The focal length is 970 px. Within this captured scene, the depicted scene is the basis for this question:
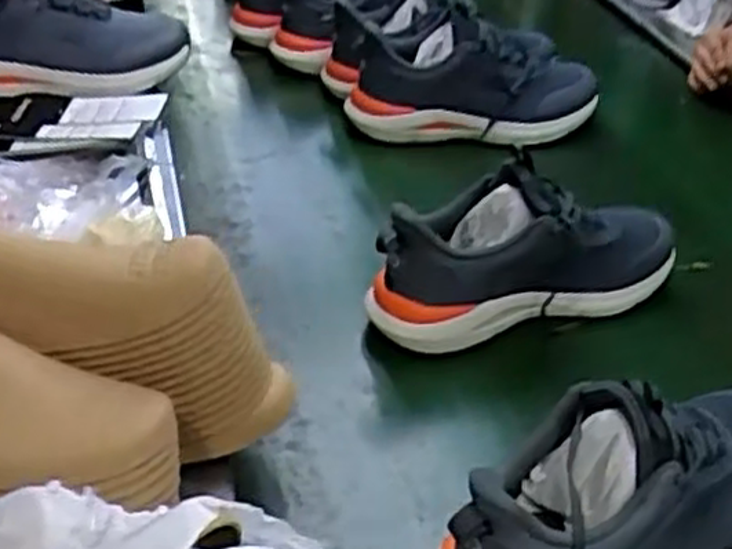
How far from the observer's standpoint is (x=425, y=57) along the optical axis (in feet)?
4.02

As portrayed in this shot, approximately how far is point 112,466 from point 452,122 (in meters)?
0.72

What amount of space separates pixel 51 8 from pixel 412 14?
45.4 cm

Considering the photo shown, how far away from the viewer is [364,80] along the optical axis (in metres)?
1.24

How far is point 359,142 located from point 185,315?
611 millimetres

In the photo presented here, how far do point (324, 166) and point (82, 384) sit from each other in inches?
25.15

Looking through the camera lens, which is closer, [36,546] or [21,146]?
[36,546]

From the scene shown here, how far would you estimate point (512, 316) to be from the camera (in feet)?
2.93

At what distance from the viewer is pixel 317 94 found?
1.34 metres

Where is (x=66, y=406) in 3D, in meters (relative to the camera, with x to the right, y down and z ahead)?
(-0.183, 0.081, 0.600)

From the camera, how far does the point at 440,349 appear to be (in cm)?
86.7

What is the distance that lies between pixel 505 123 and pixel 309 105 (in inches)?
11.20

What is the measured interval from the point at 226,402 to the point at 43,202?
309mm

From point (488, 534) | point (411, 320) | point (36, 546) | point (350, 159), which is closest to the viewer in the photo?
point (36, 546)

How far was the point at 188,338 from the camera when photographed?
64.9 centimetres

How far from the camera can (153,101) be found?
3.331ft

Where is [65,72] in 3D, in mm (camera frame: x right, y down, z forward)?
(-358, -241, 1170)

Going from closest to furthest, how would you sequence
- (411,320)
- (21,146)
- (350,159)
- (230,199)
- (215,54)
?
(411,320), (21,146), (230,199), (350,159), (215,54)

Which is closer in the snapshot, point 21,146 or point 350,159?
point 21,146

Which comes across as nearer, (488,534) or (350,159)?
(488,534)

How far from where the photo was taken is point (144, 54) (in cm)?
122.7

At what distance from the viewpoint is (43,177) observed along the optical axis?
918 mm

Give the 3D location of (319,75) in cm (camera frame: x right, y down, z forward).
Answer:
(-6.4, -27.5, 133.8)
